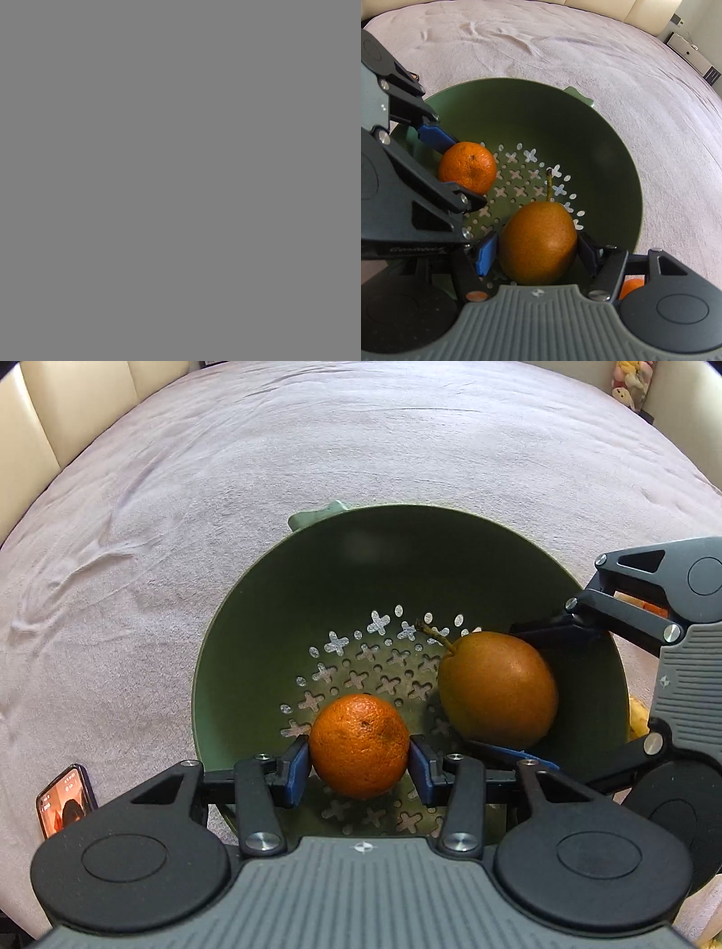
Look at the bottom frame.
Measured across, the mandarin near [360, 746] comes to 4.1 cm.
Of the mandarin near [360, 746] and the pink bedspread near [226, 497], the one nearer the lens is the mandarin.
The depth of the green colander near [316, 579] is 18.6 cm.
